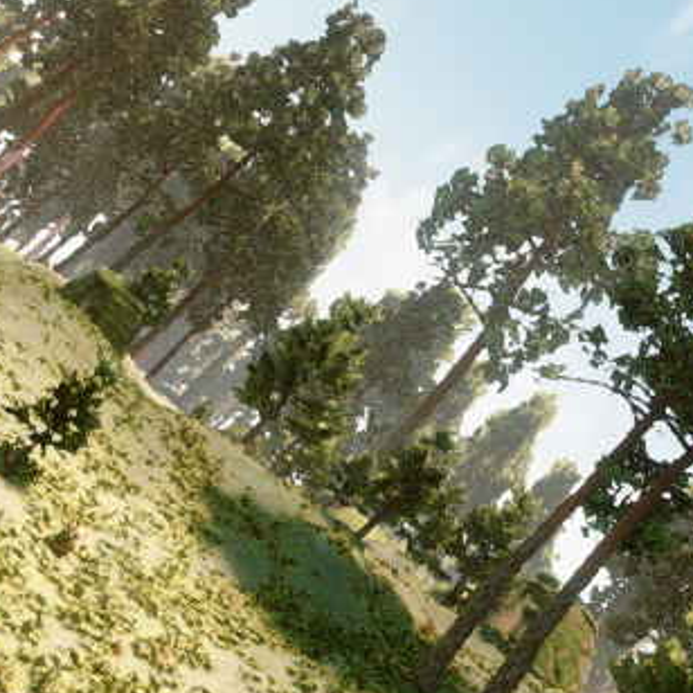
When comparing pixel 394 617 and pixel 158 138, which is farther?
pixel 158 138

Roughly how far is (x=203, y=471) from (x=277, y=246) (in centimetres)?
3617

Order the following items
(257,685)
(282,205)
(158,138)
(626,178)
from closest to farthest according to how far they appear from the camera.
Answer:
(257,685) < (158,138) < (282,205) < (626,178)

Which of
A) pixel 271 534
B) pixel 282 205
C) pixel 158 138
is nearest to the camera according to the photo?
pixel 271 534

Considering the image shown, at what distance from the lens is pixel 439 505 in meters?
42.3

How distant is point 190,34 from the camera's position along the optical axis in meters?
54.8

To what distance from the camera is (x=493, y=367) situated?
6486 cm

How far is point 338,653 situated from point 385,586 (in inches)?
302

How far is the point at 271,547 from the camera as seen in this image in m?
23.8

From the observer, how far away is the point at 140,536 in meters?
19.2

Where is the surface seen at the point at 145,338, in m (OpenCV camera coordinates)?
(-17.03, -0.86, 58.95)

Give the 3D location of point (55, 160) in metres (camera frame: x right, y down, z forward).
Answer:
(-27.38, -17.49, 64.28)

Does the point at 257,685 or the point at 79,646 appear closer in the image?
the point at 79,646

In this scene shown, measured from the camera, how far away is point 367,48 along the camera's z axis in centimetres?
5361

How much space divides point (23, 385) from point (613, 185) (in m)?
68.3

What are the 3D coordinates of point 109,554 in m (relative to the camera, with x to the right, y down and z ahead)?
(-5.89, 5.03, 17.56)

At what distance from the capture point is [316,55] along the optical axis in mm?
52531

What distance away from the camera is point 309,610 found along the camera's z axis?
23.1 meters

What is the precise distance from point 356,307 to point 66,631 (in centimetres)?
2429

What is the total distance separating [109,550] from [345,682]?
6.69m

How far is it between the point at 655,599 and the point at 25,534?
4836 cm

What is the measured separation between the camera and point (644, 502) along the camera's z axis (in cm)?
2360

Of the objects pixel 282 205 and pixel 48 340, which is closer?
pixel 48 340
